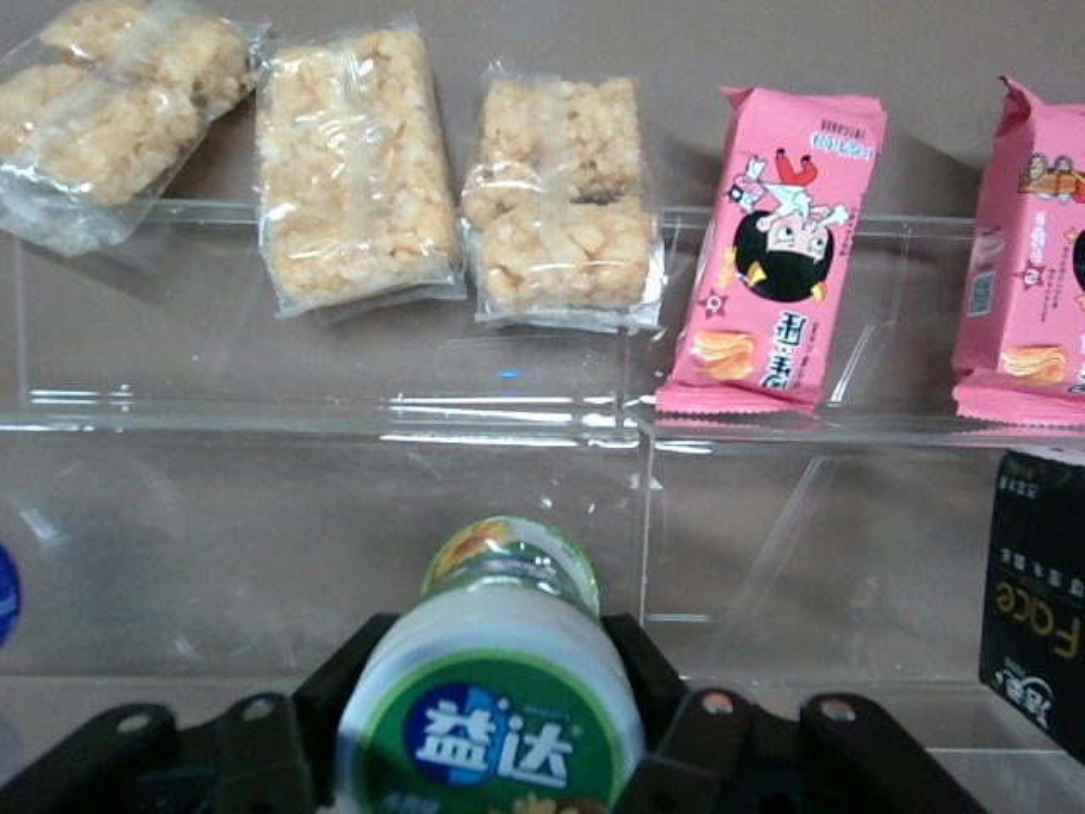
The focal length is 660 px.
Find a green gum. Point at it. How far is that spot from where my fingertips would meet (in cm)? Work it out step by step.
Where the fingertips would meet: pixel (509, 632), depth ~ 15.5 cm
Green gum: pixel (497, 697), depth ~ 10.4 cm
Ahead = object depth - fingertip depth = 10.4 - 15.5 = -5.1 cm
Right of the fingertips ~ 0.1 cm
Down from the fingertips ~ -0.7 cm
Total distance = sqrt(ahead**2 + right**2 + down**2) = sqrt((-5.1)**2 + 0.1**2 + (-0.7)**2) = 5.1 cm
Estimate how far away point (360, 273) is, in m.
0.226
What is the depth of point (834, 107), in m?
0.218
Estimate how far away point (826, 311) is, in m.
0.217
